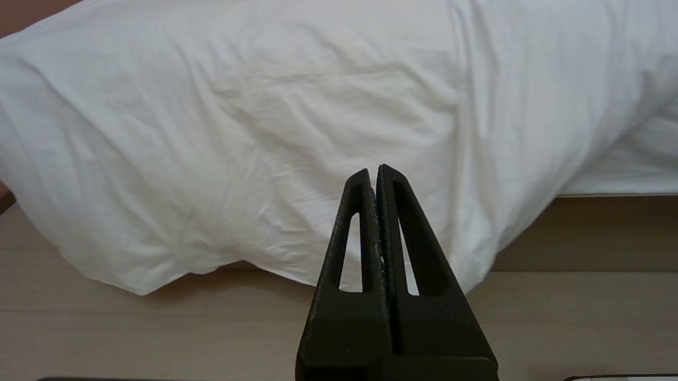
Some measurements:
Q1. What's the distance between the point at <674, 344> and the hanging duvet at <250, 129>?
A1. 0.867 metres or so.

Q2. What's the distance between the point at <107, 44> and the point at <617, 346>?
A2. 1.044 metres or so.

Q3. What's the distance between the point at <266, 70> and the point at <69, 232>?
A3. 0.476 metres or so.

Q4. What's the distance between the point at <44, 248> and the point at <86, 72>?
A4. 0.755 metres or so.

